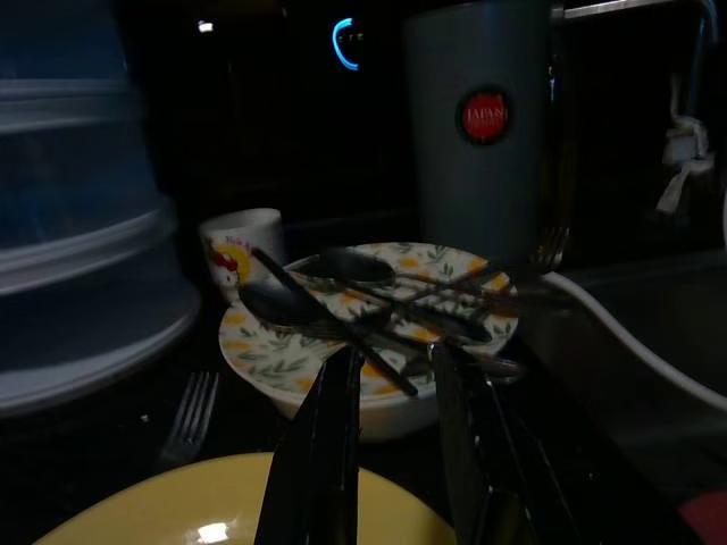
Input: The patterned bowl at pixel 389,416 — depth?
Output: 22.9 cm.
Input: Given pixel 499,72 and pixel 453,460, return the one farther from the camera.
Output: Pixel 499,72.
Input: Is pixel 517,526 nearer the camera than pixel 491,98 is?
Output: Yep.
